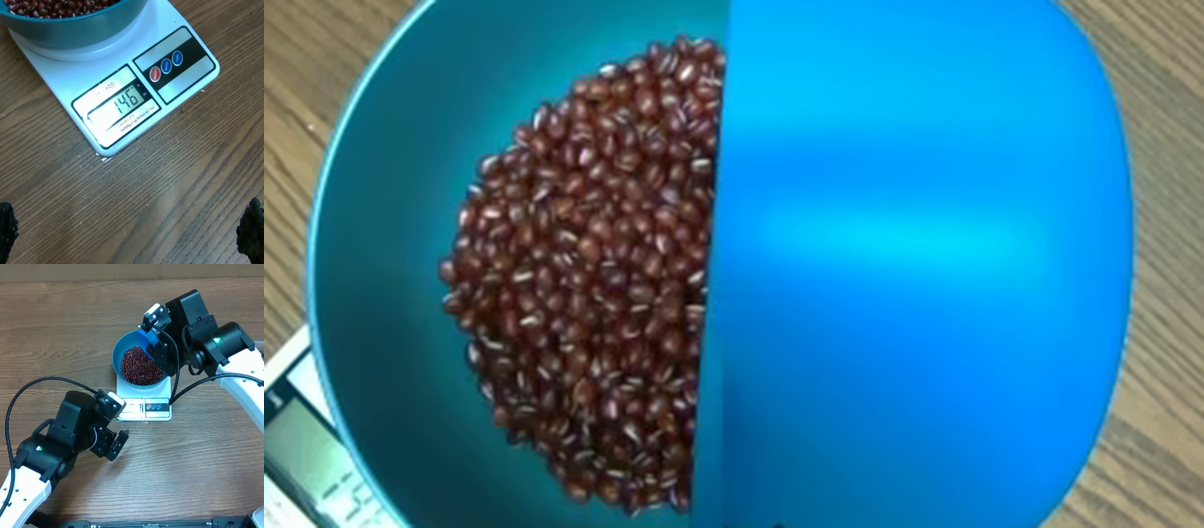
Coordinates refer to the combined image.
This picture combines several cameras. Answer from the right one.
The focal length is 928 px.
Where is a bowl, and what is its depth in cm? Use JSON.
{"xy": [397, 232], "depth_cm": 22.4}
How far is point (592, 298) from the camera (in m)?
0.243
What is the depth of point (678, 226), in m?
0.245
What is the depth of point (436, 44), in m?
0.213
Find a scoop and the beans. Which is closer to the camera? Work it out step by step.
Scoop: pixel (922, 257), depth ≈ 10.2 cm
Beans: pixel (592, 286), depth ≈ 24.3 cm
Compare the depths: 10.2 < 24.3
Answer: scoop
